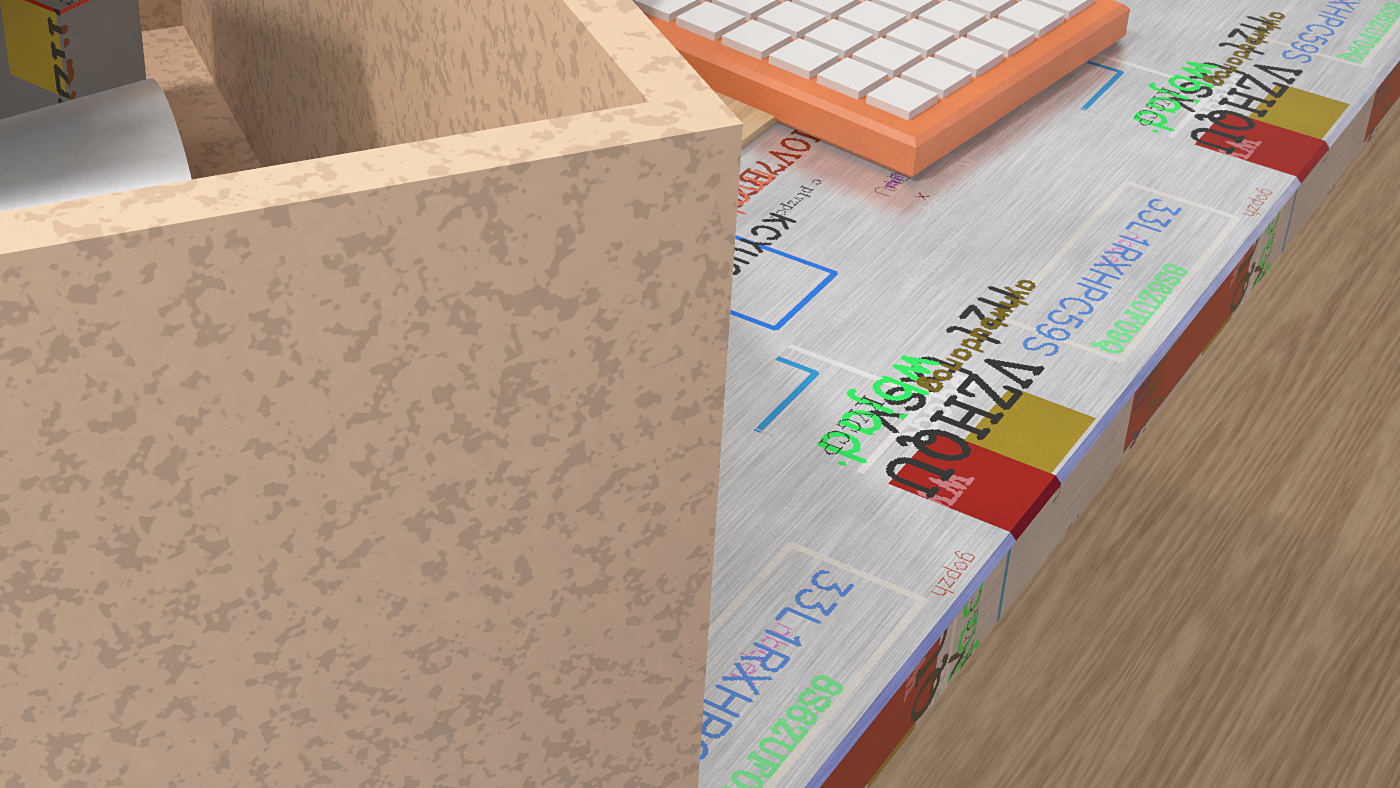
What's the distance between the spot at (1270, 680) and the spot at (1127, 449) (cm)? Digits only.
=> 110.1
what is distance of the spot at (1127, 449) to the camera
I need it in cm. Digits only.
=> 64.0
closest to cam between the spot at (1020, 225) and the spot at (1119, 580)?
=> spot at (1020, 225)
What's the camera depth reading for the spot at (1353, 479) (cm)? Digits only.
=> 188.5
